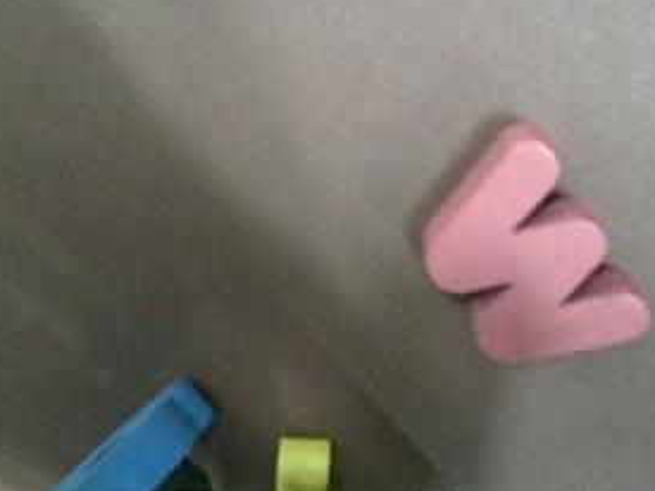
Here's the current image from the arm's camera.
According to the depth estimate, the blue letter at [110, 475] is 0.141m from the camera.
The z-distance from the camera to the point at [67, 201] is 0.137m.
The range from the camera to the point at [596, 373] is 0.146m.
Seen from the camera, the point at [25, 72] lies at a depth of 0.130m.
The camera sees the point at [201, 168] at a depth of 0.134m.
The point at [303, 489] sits 0.147m from the camera.
